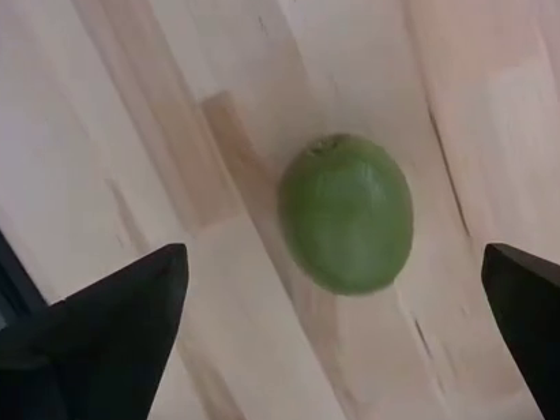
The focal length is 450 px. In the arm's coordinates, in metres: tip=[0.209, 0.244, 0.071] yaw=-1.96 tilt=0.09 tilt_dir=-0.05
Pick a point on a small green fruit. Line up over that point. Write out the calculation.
Small green fruit: pixel (344, 190)
Spot straight below the gripper: (341, 218)
Gap right in the image: about 0.001 m
Gap up in the image: about 0.008 m
Image right, in the arm's axes = (cos(yaw), sin(yaw)) = (cos(-1.96), sin(-1.96)) = (-0.379, -0.925)
Image up, in the arm's axes = (-sin(yaw), cos(yaw)) = (0.925, -0.379)
Move = gap right * image right + gap up * image up = 0.001 * (-0.379, -0.925) + 0.008 * (0.925, -0.379) = (0.007, -0.004) m
Target = tip + move = (0.209, 0.244) + (0.007, -0.004) = (0.216, 0.240) m
Length of the move = sqrt(0.007^2 + (-0.004)^2) = 0.008 m
Lined up before the move (within 0.02 m)? 0.008 < 0.02, so yes
